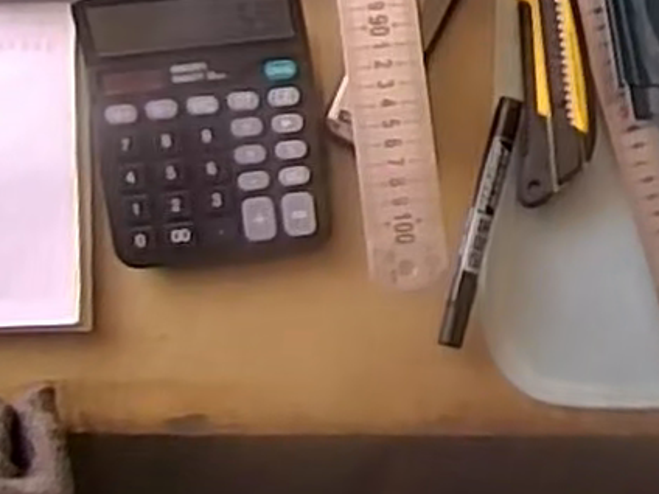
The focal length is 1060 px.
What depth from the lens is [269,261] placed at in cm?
58.2

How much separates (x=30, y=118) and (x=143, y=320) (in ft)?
0.397

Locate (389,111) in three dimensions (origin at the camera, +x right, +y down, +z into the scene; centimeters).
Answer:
(3.1, -6.7, 53.2)

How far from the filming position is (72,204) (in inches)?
23.19

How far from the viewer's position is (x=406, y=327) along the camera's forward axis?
1.891ft

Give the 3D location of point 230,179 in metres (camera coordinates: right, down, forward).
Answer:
(-0.050, -0.035, 0.579)

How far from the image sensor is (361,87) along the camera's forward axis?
538 mm

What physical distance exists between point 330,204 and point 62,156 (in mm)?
143

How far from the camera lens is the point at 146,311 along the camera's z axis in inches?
23.39

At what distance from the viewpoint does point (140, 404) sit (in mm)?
587

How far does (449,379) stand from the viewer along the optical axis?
1.896ft

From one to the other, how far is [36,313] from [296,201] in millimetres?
148

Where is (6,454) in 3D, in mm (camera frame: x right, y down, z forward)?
(-154, 102, 536)

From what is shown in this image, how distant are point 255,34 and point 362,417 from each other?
21.2 cm

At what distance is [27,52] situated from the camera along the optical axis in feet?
1.972

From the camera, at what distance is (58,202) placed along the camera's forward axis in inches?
23.13

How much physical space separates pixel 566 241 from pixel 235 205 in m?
0.182
